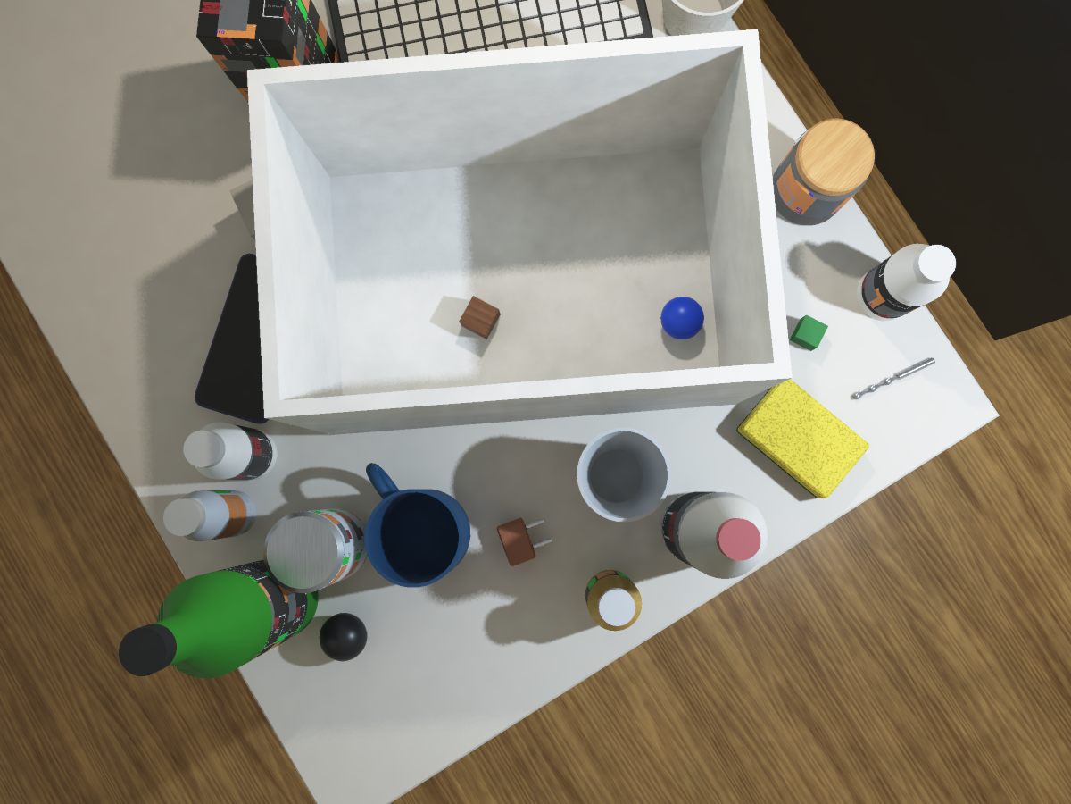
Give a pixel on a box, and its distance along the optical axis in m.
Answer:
(262,36), 0.774 m

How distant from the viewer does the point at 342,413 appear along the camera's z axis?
71.0 centimetres

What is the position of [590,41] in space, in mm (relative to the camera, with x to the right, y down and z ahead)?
(53, -345, 934)

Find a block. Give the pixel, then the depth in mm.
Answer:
[809,332], 900 mm

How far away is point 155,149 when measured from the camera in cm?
95.0

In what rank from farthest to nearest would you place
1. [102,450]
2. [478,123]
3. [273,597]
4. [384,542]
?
[102,450], [384,542], [478,123], [273,597]

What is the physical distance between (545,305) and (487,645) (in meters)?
0.321

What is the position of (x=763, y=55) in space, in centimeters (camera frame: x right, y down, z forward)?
(37.4, -56.7, 160.2)

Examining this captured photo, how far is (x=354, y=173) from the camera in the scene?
0.937m

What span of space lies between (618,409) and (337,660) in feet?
1.105

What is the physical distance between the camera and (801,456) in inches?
34.78

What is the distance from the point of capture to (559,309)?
0.926 meters

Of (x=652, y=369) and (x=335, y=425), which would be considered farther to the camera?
(x=652, y=369)

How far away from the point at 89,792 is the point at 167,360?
3.068 ft

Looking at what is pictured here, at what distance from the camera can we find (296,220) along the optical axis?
0.795 meters

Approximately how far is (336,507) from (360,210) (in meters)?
0.285

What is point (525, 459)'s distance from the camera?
0.917 meters

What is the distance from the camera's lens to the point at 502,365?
0.922 meters

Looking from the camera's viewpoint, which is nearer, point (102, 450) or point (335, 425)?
point (335, 425)
